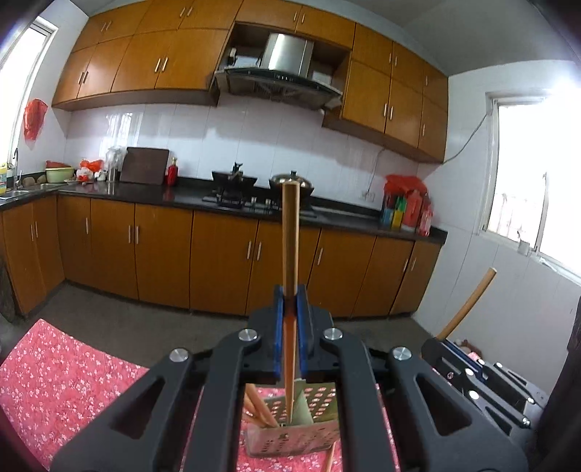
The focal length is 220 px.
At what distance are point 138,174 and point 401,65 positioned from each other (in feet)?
7.725

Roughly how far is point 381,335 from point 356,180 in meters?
1.335

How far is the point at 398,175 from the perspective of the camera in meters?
1.891

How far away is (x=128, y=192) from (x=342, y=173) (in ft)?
5.499

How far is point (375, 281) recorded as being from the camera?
61.21 inches

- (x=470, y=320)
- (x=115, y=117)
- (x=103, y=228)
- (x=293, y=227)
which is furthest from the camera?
(x=115, y=117)

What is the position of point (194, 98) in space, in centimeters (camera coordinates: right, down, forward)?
(-69.6, -101.0, 129.5)

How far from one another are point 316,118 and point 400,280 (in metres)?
1.501

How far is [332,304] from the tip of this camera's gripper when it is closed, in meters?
1.514

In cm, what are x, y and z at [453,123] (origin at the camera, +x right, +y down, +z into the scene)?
(151.9, -105.6, 144.9)

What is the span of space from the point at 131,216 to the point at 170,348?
79.4 cm

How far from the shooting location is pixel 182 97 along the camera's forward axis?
1255 millimetres

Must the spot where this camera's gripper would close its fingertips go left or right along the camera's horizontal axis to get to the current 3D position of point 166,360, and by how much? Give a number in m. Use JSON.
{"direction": "left", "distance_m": 0.042}

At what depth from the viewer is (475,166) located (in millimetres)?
1279

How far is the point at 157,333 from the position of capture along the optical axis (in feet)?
3.550

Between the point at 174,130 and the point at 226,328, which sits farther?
the point at 174,130

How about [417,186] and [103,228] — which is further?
[417,186]

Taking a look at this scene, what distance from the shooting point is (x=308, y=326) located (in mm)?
85

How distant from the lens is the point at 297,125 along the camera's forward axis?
5.469 feet

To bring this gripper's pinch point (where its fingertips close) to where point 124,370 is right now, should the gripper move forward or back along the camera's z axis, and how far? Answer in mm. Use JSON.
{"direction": "forward", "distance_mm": 133}

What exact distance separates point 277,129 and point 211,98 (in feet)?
1.956

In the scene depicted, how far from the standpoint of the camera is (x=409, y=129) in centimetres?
147.0

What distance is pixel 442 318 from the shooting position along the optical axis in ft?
4.860

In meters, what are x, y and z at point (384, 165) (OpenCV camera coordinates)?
(0.897, -0.683, 1.903)

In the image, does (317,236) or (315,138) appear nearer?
(317,236)

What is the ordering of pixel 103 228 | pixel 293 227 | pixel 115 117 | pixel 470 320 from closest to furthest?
1. pixel 293 227
2. pixel 103 228
3. pixel 470 320
4. pixel 115 117

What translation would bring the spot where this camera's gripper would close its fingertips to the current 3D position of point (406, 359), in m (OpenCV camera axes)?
(0.041, 0.008, -0.069)
